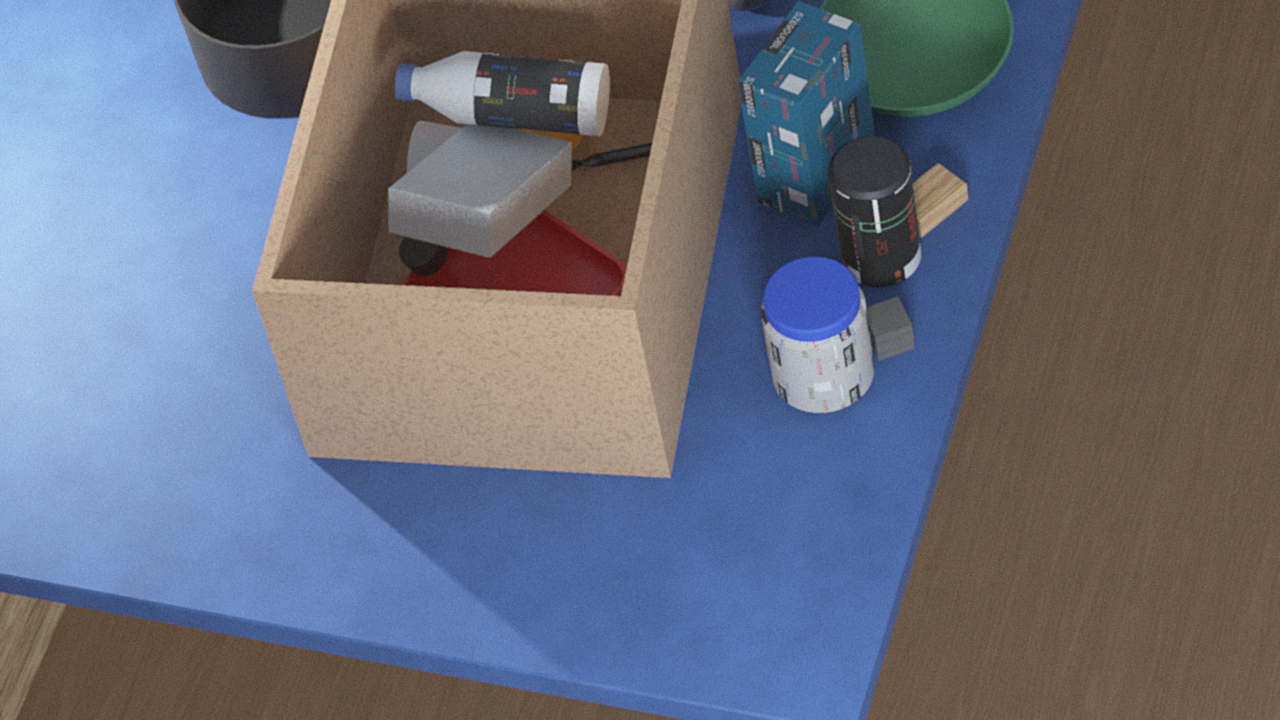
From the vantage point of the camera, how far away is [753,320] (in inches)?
128.55

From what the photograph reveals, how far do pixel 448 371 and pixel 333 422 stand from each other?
134 mm

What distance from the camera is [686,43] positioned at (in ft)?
10.37

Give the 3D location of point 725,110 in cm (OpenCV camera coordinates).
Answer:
(7.1, -20.8, 333.3)

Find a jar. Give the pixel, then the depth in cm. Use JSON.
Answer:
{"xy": [817, 335], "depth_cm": 311.8}

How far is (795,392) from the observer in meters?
3.18

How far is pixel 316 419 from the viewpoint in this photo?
10.479 feet

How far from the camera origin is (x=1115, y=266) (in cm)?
422.9

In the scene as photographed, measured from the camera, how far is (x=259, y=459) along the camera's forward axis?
3.25m

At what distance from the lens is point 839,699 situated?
9.962ft

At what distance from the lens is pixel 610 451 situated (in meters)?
3.16

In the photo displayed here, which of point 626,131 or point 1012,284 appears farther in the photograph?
point 1012,284

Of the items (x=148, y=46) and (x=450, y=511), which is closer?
(x=450, y=511)

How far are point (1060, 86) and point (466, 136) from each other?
1.28 metres

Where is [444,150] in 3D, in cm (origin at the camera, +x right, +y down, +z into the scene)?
(-15.9, -17.0, 324.0)

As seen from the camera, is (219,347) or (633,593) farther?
(219,347)

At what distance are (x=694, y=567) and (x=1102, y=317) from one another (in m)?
1.17

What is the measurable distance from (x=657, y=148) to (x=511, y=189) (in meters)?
0.15
